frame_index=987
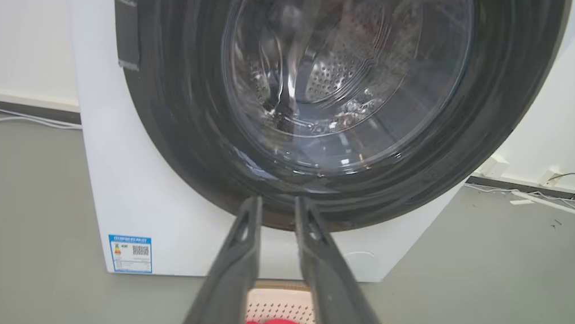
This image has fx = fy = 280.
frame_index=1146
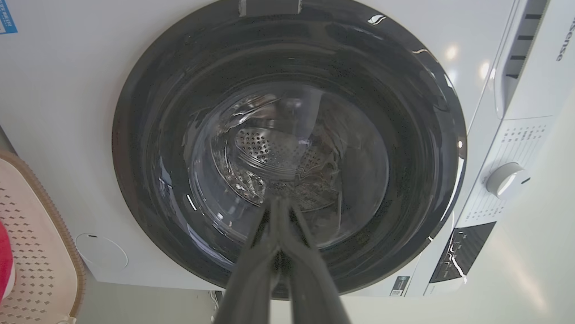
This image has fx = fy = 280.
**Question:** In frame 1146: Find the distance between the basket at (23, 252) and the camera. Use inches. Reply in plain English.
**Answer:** The camera is 14.7 inches from the basket at (23, 252).

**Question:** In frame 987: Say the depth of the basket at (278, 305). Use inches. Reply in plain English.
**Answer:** 17.5 inches.

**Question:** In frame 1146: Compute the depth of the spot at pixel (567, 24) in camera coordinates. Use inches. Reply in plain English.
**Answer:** That's 11.2 inches.

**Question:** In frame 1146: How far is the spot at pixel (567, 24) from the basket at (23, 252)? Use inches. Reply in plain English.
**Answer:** Roughly 29.2 inches in a straight line.

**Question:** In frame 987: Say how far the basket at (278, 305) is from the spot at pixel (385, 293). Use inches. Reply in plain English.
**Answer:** Roughly 12.3 inches.

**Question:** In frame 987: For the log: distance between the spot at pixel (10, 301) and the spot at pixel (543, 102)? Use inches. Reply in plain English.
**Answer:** About 59.6 inches apart.

